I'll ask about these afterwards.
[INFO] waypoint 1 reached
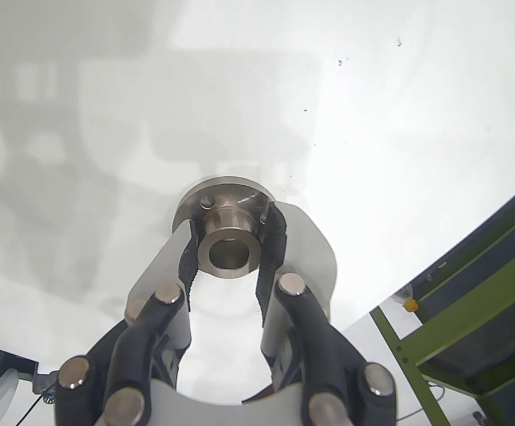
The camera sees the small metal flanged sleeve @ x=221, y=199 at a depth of 0.12 metres.
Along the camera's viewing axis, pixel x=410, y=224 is 0.15 metres out.
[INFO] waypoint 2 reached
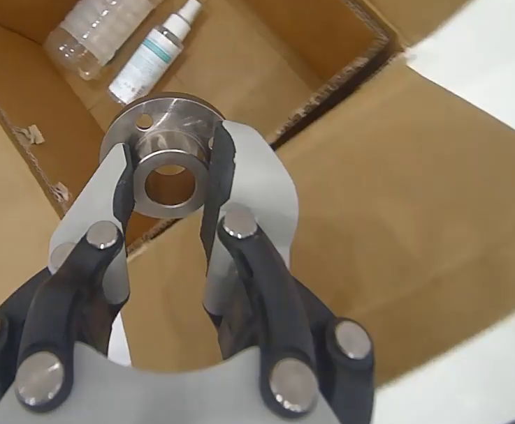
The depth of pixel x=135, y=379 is 0.06 metres.
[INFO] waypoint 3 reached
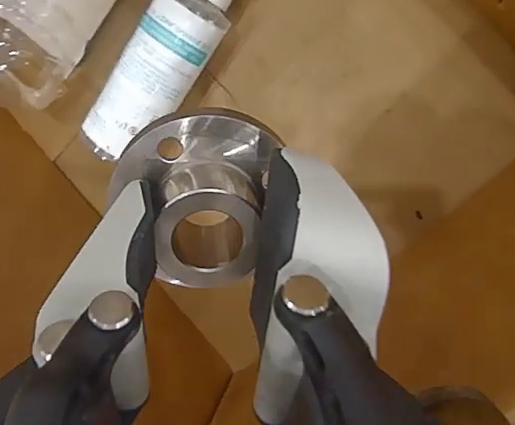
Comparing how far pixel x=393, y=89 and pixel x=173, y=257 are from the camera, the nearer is pixel x=173, y=257.
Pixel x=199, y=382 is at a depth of 0.26 metres.
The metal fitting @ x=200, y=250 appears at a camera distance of 0.13 metres.
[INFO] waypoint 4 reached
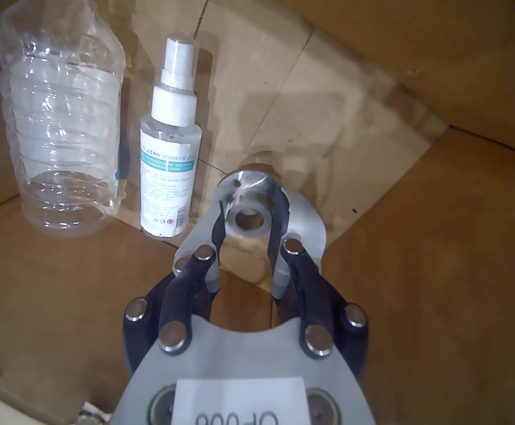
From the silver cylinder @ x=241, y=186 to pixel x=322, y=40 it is 0.10 metres.
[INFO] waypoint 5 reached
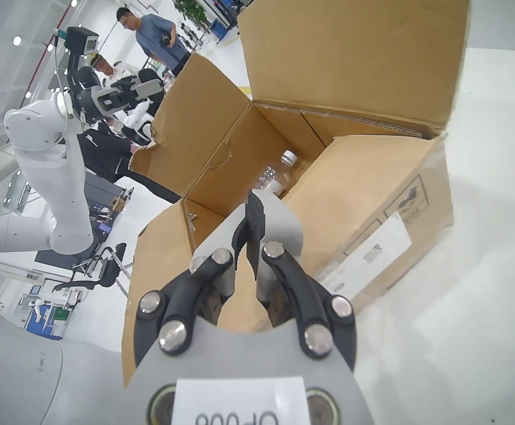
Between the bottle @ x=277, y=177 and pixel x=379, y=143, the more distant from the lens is the bottle @ x=277, y=177.
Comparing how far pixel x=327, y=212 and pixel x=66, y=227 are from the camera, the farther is pixel x=66, y=227.
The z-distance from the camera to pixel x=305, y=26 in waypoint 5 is 0.16 metres.
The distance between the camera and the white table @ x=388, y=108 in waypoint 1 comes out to 0.11 metres.
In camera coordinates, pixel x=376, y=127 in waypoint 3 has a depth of 0.24 metres.
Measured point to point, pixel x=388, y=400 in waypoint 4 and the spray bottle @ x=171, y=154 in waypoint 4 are 0.17 metres apart.
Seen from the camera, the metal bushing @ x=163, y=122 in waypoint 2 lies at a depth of 0.12 metres.
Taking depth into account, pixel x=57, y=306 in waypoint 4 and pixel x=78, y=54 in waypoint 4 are 0.17 metres apart.
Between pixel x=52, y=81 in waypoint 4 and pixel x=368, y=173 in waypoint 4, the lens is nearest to pixel x=52, y=81 in waypoint 4.
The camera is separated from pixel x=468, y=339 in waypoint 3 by 0.14 metres.
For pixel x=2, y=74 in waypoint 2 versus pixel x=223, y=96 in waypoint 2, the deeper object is pixel x=223, y=96 in waypoint 2.
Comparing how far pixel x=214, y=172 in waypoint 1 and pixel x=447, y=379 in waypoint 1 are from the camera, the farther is pixel x=447, y=379 in waypoint 1.
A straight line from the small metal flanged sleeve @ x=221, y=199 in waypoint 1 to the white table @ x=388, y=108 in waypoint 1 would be 0.08 metres long.
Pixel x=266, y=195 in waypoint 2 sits 0.10 metres from the camera.
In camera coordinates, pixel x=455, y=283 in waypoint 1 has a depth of 0.87 metres.
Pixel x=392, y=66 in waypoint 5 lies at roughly 0.12 metres from the camera.
